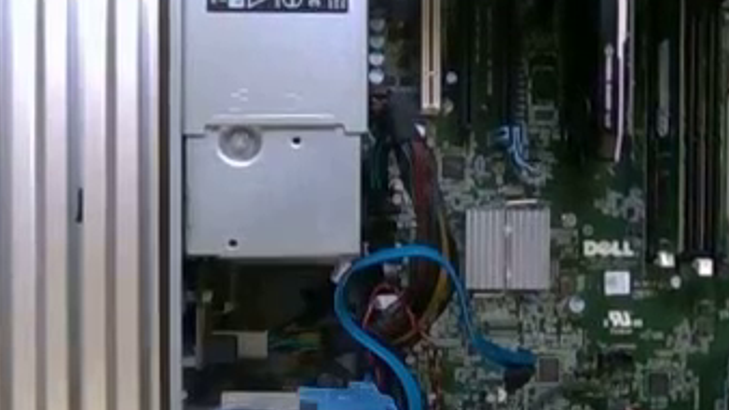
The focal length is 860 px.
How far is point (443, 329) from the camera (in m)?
0.448
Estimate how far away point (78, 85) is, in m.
0.467
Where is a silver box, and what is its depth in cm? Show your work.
Position in the image: (274, 87)
Edge pixels: (184, 26), (365, 26)
Span in pixels = 365 - 184 = 181 px
Physical span ~ 6.4 cm
Distance from the camera = focal length * physical span / span in pixels = 860 * 6.4 / 181 = 30.4 cm
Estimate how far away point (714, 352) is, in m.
0.452
